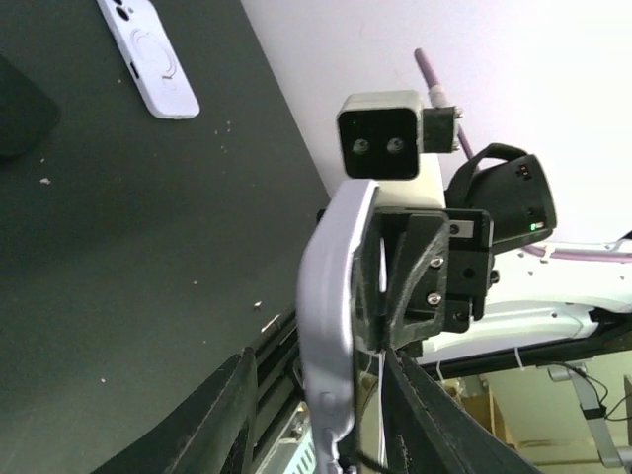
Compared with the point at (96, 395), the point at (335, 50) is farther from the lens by 44.4 cm.
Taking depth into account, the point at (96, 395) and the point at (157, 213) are 17.4 cm apart.
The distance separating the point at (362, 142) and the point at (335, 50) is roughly 60.8 cm.
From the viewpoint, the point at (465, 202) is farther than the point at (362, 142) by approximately 7.3 cm.
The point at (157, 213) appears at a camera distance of 38.5 cm.
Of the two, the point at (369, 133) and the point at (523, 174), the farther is the point at (523, 174).
